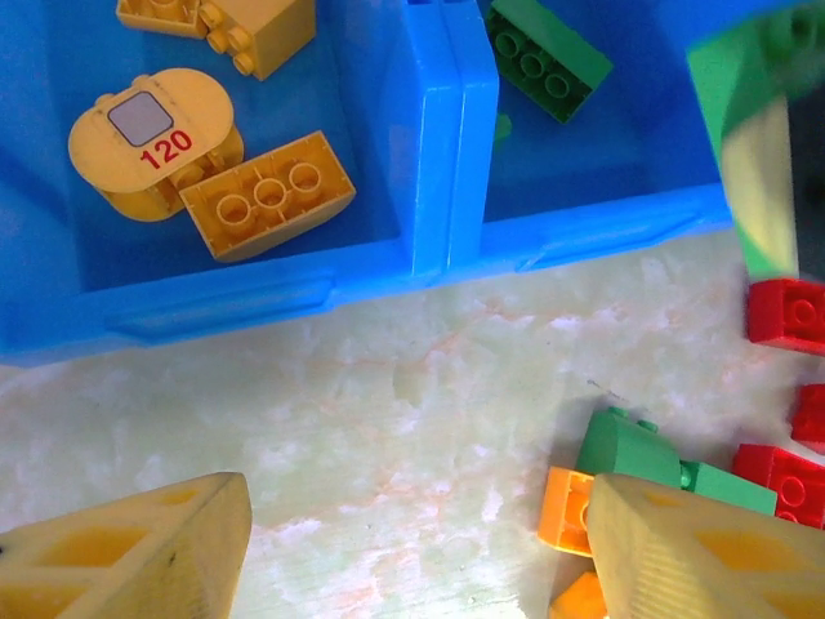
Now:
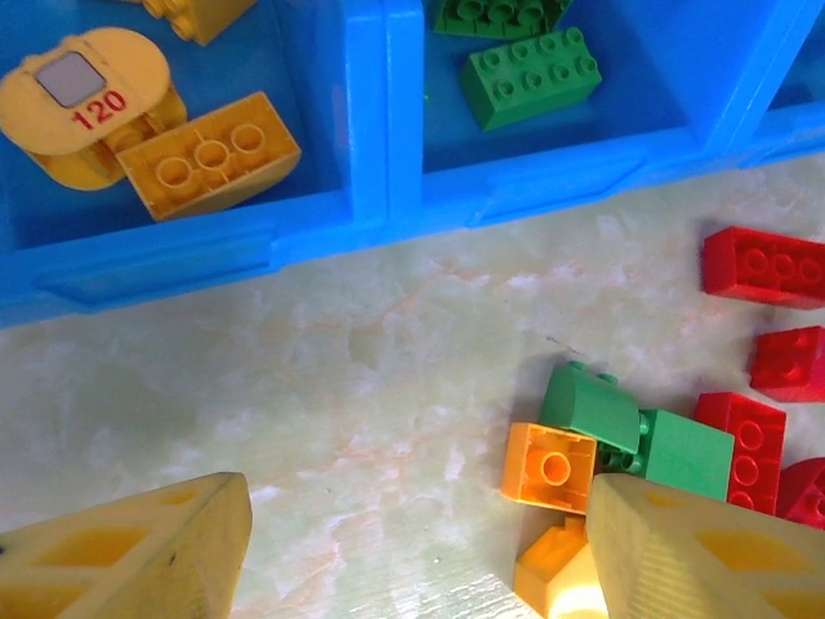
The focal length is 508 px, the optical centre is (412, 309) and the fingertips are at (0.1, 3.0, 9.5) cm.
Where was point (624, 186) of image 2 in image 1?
[675, 234]
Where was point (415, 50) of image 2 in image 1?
[488, 115]
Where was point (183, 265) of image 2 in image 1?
[243, 307]
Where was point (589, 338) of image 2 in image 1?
[630, 383]
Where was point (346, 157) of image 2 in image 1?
[405, 204]
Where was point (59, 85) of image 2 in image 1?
[130, 124]
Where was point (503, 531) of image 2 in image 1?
[538, 573]
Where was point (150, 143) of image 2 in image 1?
[211, 180]
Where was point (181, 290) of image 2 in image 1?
[236, 327]
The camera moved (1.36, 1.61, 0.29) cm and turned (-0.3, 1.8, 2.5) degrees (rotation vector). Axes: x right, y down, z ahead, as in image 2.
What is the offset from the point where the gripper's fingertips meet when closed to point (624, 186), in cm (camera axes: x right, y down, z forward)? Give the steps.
Match in image 1: (675, 234)
Lens distortion: small
Corrected for the turn = (675, 234) rotated by (0.3, -1.8, -2.5) degrees = (652, 222)
Parallax in y = 222 − 186 = 36 px
Pixels from centre = 222 − 309 = -87 px
Depth = (focal length × move down − pixels from centre × move ahead) / parallax = (508 × 1.61 − (-87) × 0.29) / 36 = (817.88 − (-25.23)) / 36 = 843.11 / 36 = 23.4 cm
Right of the camera = (x − centre x) × depth / focal length = (624 − 412) × 23.4 / 508 = 9.8 cm
Down from the camera = (y − centre y) × depth / focal length = (186 − 309) × 23.4 / 508 = -5.7 cm
From the fingertips = (right, down, depth) − fingertips = (9.8, -5.7, 23.4) − (0.1, 3.0, 9.5) = (9.7, -8.7, 13.9) cm
Between the fingers? no
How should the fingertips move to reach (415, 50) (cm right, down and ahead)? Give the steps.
Match in image 1: (488, 115)
Lens distortion: small
Corrected for the turn = (488, 115) rotated by (0.3, -1.8, -2.5) degrees = (463, 110)
Parallax in y = 110 − 50 = 60 px
Pixels from centre = 110 − 309 = -199 px
Depth = (focal length × move down − pixels from centre × move ahead) / parallax = (508 × 1.61 − (-199) × 0.29) / 60 = (817.88 − (-57.71)) / 60 = 875.59 / 60 = 14.6 cm
Right of the camera = (x − centre x) × depth / focal length = (415 − 412) × 14.6 / 508 = 0.1 cm
Down from the camera = (y − centre y) × depth / focal length = (50 − 309) × 14.6 / 508 = -7.4 cm
From the fingertips = (right, down, depth) − fingertips = (0.1, -7.4, 14.6) − (0.1, 3.0, 9.5) = (0.0, -10.4, 5.1) cm
Between the fingers? no
